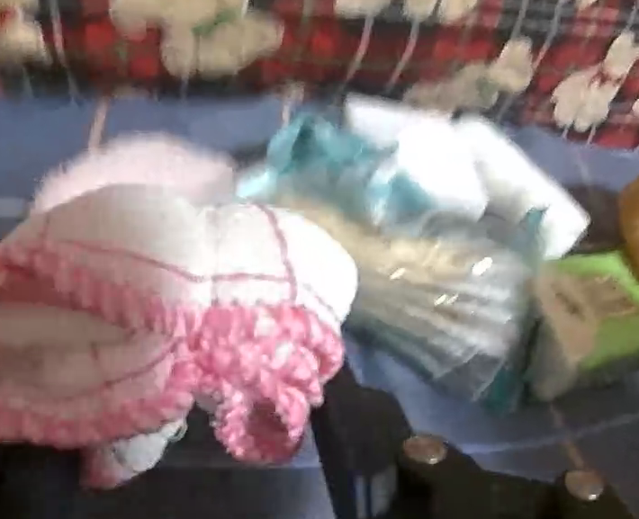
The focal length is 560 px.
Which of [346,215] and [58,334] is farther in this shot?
[346,215]

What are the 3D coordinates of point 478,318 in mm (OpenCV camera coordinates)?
(50, 19, 168)

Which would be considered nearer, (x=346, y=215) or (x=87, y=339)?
(x=87, y=339)

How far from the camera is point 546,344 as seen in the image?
17.9cm

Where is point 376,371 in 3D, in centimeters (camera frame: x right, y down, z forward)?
(2.0, 3.7, 18.0)

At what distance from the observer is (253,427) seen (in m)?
0.099

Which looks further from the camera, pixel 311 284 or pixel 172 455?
pixel 172 455

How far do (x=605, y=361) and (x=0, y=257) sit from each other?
0.617ft

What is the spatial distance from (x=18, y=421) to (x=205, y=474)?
0.079 metres

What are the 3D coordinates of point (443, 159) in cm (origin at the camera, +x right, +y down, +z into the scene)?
(5.4, -4.1, 23.0)

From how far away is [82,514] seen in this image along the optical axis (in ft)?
0.408

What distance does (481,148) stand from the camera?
0.250m

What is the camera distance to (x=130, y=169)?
173 millimetres

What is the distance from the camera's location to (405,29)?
0.821 ft

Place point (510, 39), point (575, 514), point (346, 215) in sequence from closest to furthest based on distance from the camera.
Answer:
point (575, 514), point (346, 215), point (510, 39)

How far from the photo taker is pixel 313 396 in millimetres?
97

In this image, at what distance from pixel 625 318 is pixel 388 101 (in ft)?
0.549

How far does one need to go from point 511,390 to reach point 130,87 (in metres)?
0.219

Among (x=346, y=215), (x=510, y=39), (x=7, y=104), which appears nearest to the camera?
(x=346, y=215)

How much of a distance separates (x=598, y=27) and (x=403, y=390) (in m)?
0.239

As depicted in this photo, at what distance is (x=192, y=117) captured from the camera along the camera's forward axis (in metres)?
0.253

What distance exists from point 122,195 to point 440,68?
225 millimetres

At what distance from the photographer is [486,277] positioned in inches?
6.79
